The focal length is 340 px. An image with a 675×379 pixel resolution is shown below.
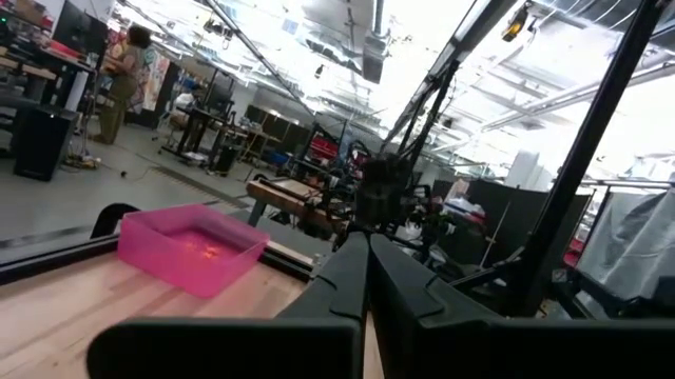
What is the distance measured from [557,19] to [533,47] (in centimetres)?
53.1

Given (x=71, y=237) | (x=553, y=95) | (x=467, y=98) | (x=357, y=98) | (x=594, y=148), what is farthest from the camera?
(x=357, y=98)

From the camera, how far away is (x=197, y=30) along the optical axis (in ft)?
17.79

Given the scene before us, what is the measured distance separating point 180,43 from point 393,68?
345.6 cm

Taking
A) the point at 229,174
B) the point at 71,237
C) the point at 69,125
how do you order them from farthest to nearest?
the point at 229,174, the point at 69,125, the point at 71,237

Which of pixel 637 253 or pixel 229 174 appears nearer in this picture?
pixel 637 253

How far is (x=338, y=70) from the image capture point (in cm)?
537.7

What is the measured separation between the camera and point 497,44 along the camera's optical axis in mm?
3560

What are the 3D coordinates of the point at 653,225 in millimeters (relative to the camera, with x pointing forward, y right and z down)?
(2207, 2049, 220)

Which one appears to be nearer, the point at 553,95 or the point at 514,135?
the point at 553,95

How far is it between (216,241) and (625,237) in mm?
2798

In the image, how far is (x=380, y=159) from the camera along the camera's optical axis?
2.021 feet

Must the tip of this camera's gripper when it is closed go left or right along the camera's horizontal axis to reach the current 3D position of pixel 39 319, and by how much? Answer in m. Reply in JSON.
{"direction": "left", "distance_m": 0.323}

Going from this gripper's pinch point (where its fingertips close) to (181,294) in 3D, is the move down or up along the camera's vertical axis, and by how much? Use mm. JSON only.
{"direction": "down", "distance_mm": 135}

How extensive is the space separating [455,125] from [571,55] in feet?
6.29

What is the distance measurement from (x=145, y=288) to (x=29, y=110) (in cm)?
330.7

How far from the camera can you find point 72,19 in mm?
3538

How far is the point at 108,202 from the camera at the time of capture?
9.739 ft

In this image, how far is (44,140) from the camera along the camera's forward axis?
2.82 metres

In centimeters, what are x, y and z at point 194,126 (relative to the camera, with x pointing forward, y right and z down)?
(573.2, -244.2, -110.3)

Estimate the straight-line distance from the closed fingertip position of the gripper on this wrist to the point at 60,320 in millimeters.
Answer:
417

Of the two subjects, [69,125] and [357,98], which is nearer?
[69,125]

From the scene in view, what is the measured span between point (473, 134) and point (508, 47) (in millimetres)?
1717

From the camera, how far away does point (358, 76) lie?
17.523ft

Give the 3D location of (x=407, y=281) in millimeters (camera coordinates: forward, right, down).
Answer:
(71, 14, 19)

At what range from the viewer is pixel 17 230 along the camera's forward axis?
2022mm

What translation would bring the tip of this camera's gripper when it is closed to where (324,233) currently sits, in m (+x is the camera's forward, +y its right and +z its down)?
(1.786, -0.095, 0.208)
